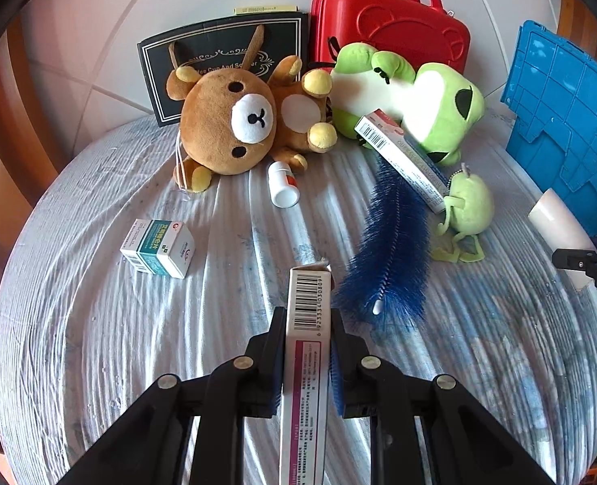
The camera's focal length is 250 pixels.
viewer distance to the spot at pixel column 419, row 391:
0.064 metres.
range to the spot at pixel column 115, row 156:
0.336 metres.
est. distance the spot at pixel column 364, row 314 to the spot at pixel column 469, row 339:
0.102 metres.
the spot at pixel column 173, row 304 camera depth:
0.186 metres.
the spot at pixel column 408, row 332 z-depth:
0.173 metres.
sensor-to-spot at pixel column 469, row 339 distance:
0.165 metres.
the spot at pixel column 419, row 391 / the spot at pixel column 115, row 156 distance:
0.501 metres.
